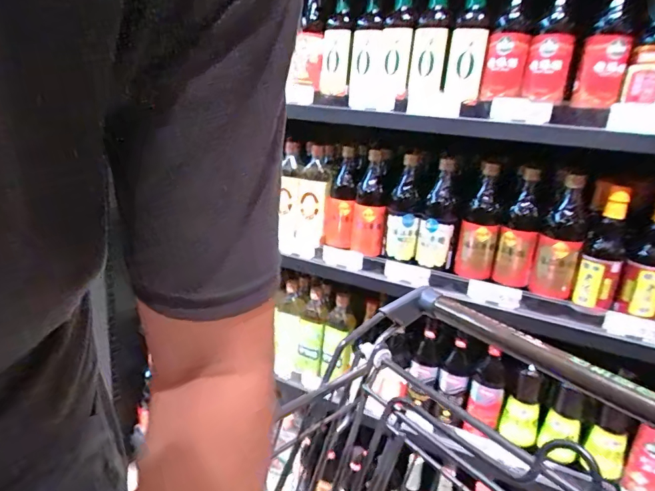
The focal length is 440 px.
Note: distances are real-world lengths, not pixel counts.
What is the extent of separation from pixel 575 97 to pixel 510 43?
13.0cm

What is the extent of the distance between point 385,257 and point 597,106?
0.436 m

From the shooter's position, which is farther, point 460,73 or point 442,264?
point 442,264

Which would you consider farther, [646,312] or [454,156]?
[454,156]

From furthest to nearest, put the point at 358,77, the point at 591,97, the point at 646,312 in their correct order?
the point at 358,77
the point at 646,312
the point at 591,97

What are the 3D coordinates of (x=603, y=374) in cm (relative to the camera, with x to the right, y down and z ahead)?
(24.2, 11.3, 38.3)

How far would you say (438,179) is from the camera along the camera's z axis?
82.1 cm

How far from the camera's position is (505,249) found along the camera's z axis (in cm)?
78.2

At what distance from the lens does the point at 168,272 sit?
0.225 metres

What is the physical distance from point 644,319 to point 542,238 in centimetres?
19.5

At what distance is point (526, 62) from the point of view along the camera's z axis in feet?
2.234

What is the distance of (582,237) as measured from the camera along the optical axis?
0.722m

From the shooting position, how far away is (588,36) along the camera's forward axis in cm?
64.6

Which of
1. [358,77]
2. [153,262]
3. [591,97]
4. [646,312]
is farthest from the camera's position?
[358,77]

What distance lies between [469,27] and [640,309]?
540 mm

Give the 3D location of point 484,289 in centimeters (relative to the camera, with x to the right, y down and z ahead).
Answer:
(29.2, 8.1, 81.3)

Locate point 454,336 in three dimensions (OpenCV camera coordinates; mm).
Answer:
(256, 183, 881)

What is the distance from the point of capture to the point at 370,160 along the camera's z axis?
888mm

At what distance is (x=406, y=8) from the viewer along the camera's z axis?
0.764 meters

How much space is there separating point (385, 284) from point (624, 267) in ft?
1.331

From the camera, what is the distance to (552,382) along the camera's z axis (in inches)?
31.05

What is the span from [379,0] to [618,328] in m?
0.698

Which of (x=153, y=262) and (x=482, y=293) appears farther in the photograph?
(x=482, y=293)
